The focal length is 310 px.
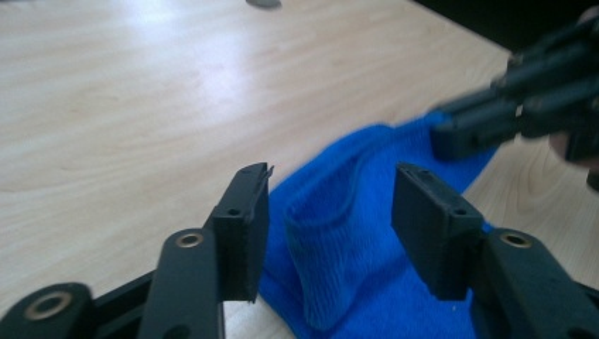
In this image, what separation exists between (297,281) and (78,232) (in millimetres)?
126

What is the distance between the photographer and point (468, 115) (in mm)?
156

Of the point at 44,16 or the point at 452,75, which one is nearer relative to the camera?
the point at 44,16

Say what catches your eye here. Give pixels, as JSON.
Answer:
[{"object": "cloth", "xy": [339, 269]}]

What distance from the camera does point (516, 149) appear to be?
0.975 feet

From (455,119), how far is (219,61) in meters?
0.230

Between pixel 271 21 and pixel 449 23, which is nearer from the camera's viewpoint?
pixel 271 21

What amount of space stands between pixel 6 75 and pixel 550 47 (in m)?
0.374

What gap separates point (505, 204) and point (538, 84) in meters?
0.117

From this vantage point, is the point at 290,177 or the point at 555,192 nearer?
the point at 290,177

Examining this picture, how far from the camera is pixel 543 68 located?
16.1 cm

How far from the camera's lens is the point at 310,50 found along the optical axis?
34.7 centimetres

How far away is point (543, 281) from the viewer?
0.054 metres

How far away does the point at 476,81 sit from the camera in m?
0.372

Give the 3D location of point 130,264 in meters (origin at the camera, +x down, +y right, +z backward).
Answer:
(0.052, -0.092, -0.165)

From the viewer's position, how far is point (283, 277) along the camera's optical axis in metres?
0.166

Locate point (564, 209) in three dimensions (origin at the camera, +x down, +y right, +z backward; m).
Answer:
(0.034, 0.222, -0.255)

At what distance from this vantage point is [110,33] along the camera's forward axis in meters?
0.300
